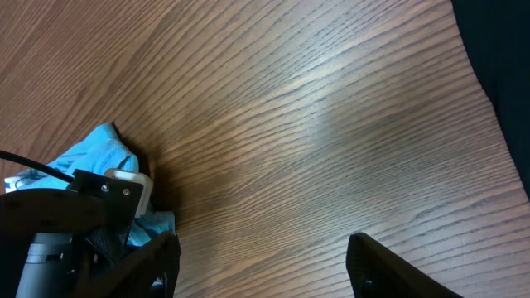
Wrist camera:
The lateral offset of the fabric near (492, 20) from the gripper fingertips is 0.164 m to the right.
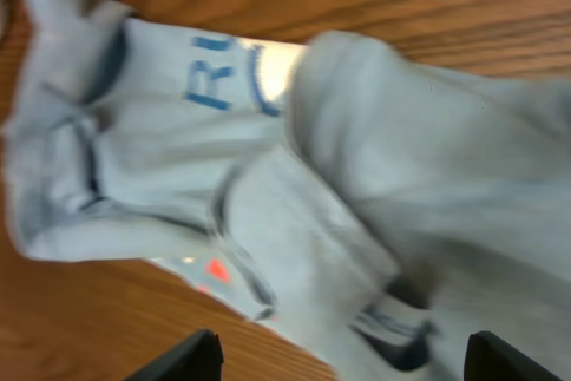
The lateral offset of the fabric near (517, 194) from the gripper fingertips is 0.078 m to the right.
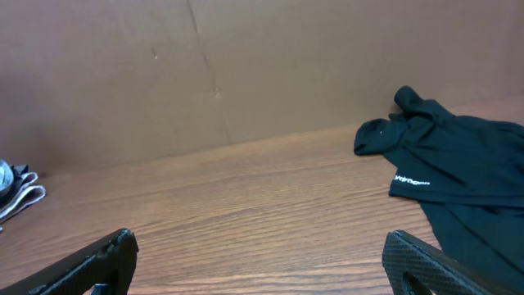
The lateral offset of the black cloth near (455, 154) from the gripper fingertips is 0.281 m to the right.
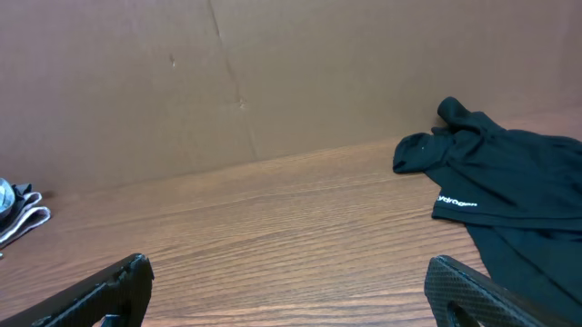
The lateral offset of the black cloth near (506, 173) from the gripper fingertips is 0.281 m to the right.
